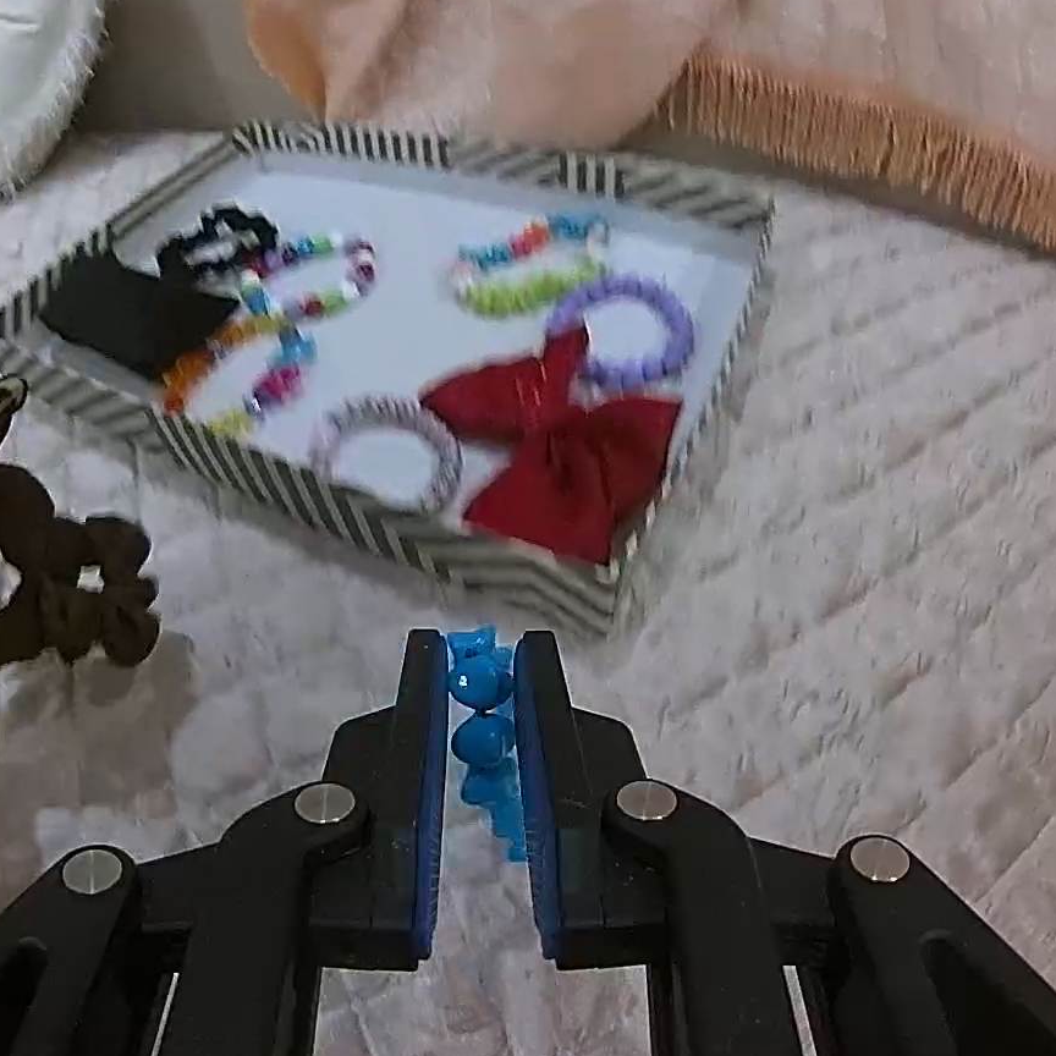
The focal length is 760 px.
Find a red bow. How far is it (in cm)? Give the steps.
Location: (582, 471)
Endpoints: (485, 487), (679, 408)
Apparent size = √((679 − 485)² + (487 − 408)²) = 209 px
Real size ≈ 6.7 cm
Depth = focal length × real size ÷ apparent size = 760 × 6.7 ÷ 209 = 24.4 cm
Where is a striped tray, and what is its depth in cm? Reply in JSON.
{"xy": [507, 570], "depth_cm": 21.3}
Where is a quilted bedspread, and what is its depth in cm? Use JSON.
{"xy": [969, 587], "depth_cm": 21.6}
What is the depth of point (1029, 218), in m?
0.339
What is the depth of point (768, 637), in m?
0.216
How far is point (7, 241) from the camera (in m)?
0.470
